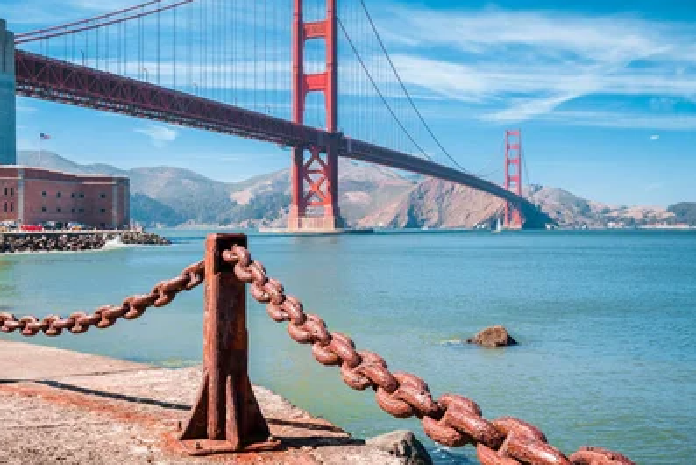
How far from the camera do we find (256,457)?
2970 millimetres

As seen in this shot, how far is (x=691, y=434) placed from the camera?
287 inches

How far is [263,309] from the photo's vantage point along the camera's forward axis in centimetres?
1811

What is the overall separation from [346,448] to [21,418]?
5.16 ft

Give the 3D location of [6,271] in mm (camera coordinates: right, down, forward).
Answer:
(-12619, 1427, 27549)

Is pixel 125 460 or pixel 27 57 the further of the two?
pixel 27 57

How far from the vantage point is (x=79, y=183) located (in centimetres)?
5984

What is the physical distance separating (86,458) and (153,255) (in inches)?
1725

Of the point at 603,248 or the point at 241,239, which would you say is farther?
the point at 603,248

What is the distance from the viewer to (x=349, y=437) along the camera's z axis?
3440 mm

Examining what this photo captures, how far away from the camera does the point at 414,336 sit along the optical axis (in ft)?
46.4

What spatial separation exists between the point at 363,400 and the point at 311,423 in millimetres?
4145

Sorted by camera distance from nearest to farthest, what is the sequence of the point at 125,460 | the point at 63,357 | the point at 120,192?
the point at 125,460 → the point at 63,357 → the point at 120,192

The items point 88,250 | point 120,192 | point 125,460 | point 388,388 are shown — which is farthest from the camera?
point 120,192

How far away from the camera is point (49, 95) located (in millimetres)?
53027

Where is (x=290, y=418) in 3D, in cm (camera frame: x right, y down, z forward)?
(-28, 90, 373)

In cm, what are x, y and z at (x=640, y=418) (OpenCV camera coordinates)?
(290, 185, 792)

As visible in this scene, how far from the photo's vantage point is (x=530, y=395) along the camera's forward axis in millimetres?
8803

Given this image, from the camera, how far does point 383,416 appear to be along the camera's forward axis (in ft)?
22.8

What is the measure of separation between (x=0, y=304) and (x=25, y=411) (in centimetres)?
1430

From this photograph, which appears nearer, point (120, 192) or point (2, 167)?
point (2, 167)

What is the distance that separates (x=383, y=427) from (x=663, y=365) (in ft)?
22.3

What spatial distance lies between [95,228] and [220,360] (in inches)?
2319
